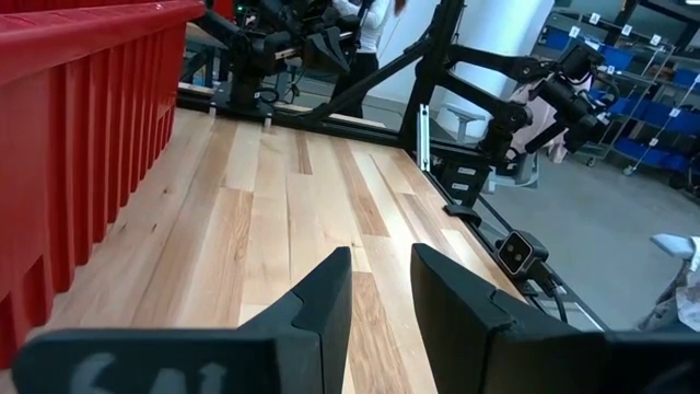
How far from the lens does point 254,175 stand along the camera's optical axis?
52.4cm

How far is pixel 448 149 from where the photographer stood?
33.73 inches

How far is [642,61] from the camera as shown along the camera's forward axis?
13.151ft

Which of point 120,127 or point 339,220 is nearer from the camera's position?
point 120,127

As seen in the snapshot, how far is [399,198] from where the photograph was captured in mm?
586

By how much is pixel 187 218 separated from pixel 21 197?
0.212 m

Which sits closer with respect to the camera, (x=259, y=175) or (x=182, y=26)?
(x=182, y=26)

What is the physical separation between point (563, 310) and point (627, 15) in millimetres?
4928

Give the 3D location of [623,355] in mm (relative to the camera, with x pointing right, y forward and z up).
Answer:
(27, 35, -15)

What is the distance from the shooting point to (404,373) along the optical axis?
0.961 feet

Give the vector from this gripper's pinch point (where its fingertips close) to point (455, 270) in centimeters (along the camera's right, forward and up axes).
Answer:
(1.4, -2.5, 0.2)

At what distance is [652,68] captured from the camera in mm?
3988

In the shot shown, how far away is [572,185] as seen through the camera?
3711mm

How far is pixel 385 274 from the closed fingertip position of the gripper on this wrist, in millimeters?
302

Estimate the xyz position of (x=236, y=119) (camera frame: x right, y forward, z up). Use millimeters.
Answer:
(-234, 713, 163)

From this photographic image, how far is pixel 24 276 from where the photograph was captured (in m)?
0.209

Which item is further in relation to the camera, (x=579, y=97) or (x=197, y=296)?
(x=579, y=97)

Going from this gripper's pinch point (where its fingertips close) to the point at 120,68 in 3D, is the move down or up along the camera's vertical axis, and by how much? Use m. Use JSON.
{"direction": "up", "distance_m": 0.125}

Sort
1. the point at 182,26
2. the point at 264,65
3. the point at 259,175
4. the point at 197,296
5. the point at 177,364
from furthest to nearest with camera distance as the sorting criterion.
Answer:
the point at 264,65 → the point at 259,175 → the point at 182,26 → the point at 197,296 → the point at 177,364

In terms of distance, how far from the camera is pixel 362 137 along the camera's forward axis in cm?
80.2

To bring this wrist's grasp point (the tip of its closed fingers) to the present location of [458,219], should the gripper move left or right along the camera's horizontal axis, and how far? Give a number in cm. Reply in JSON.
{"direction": "right", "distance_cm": 16.3}

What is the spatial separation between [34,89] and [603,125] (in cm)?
88.8

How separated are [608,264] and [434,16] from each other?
2.329 metres

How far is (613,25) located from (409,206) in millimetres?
4789

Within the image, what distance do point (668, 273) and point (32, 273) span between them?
128.54 inches

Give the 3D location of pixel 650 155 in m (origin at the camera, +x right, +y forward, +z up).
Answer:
(3.589, 4.228, 0.541)

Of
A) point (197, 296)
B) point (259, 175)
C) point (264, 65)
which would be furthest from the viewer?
point (264, 65)
